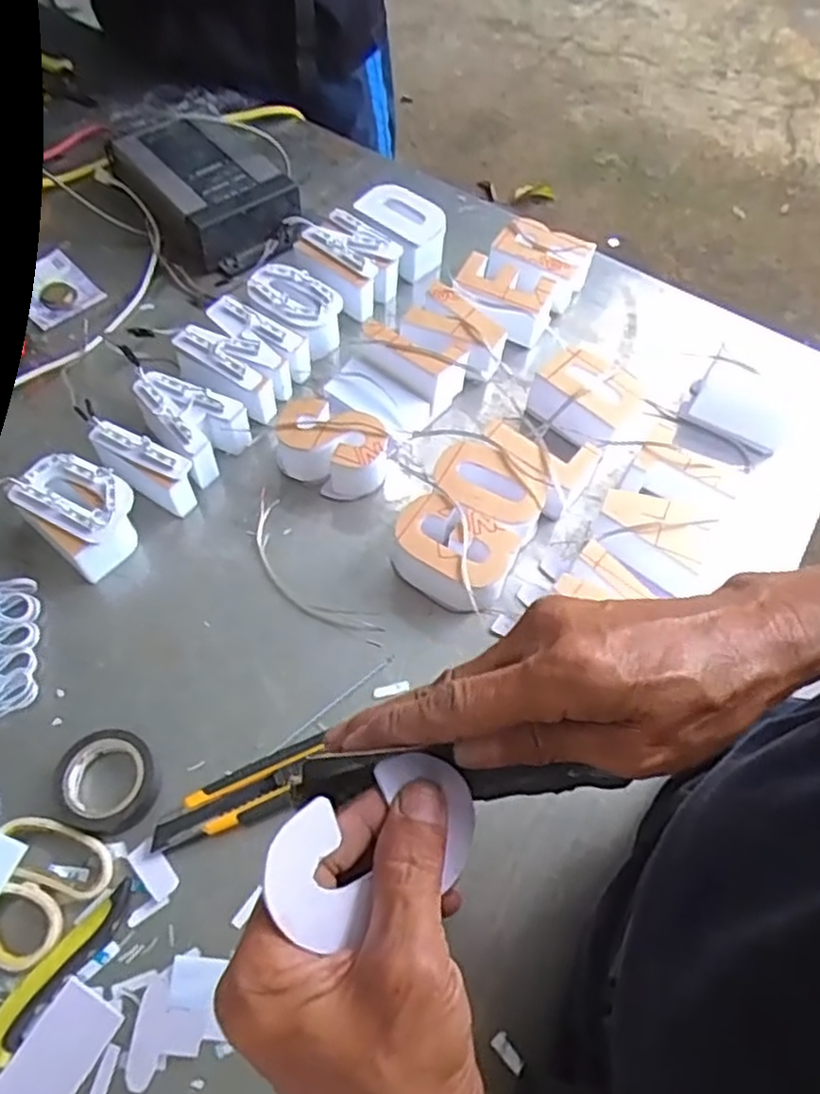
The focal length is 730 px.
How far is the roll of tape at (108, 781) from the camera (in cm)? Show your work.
Endpoints: (106, 729), (106, 837)
Physical size ≈ 6.7 cm
Size in pixels = 837 - 729 = 108 px
Distance from the camera = focal length * physical size / size in pixels = 730 * 6.7 / 108 = 45.3 cm
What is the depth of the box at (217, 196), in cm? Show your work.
Endpoints: (160, 127), (249, 267)
Physical size ≈ 16.2 cm
Size in pixels = sqrt((249 - 160)^2 + (267 - 127)^2) = 166 px
Distance from the camera = focal length * physical size / size in pixels = 730 * 16.2 / 166 = 71.2 cm
